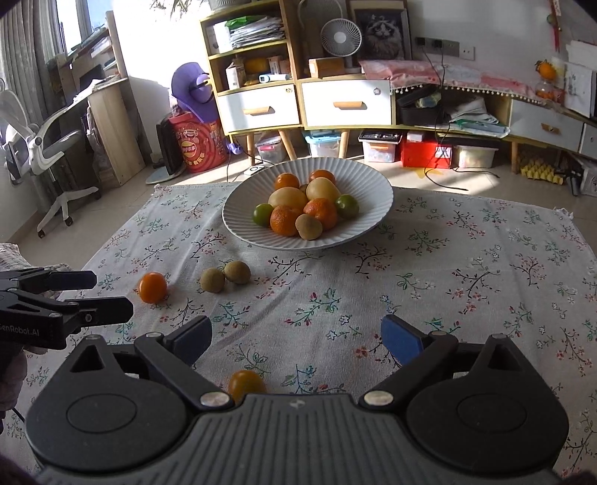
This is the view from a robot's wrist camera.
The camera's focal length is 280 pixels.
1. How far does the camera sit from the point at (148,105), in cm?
143.2 centimeters
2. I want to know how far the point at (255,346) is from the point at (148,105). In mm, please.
1838 millimeters
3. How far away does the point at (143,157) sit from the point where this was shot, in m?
1.715 meters
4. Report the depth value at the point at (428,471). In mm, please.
32 millimeters
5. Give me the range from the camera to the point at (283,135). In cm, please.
117.3 centimeters
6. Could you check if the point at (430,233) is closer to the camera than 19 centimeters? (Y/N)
N
